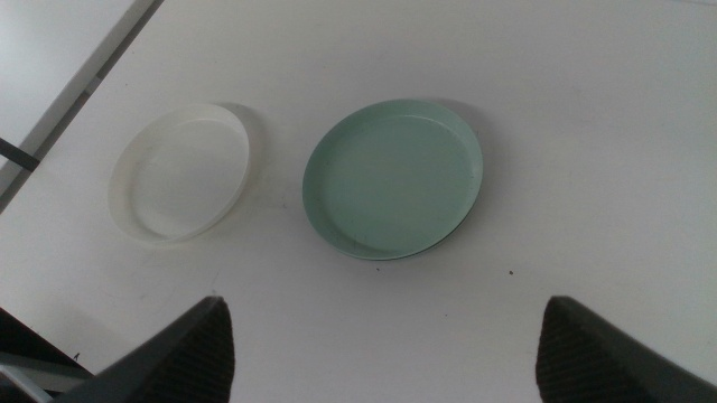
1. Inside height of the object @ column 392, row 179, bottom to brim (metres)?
0.012
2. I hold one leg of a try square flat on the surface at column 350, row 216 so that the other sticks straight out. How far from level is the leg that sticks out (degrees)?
89
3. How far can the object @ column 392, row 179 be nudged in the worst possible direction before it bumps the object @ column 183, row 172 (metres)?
0.083
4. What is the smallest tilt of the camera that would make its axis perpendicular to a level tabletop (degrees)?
31
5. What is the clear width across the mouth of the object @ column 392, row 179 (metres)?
0.175
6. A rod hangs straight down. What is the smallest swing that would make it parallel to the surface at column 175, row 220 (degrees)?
89
